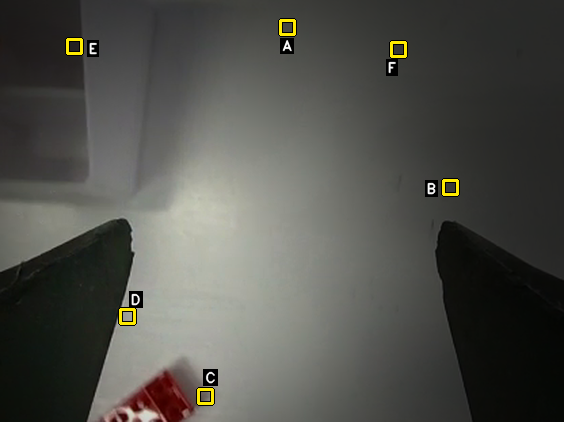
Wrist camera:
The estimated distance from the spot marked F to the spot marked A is 8 centimeters.
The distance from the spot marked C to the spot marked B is 21 centimeters.
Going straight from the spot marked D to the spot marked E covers 18 centimeters.
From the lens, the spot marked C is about 35 centimeters away.
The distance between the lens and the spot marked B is 34 centimeters.
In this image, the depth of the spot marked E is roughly 35 centimeters.
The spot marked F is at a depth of 35 centimeters.
